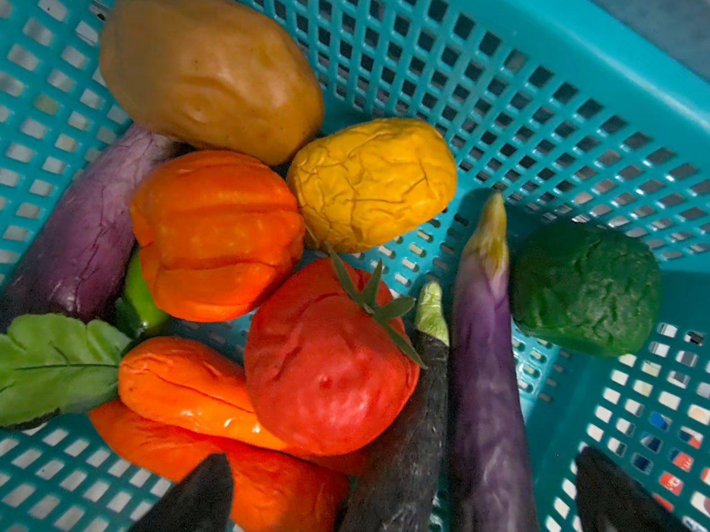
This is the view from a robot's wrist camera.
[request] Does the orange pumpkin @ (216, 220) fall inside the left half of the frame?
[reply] yes
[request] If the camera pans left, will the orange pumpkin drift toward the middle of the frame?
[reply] yes
